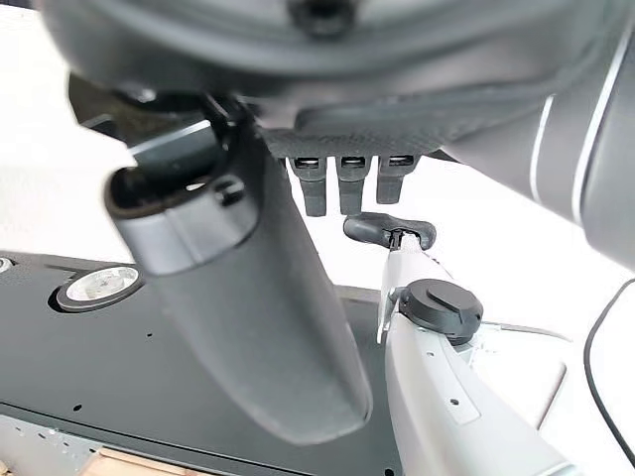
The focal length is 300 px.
depth separation point (x=566, y=58) to point (x=88, y=260): 73 centimetres
estimated 3D distance, point (x=566, y=58) to point (x=347, y=116): 5 centimetres
farther target (point (x=325, y=329), point (x=219, y=81)): point (x=325, y=329)
depth to point (x=292, y=360): 7 centimetres
depth reading for point (x=202, y=336): 6 centimetres
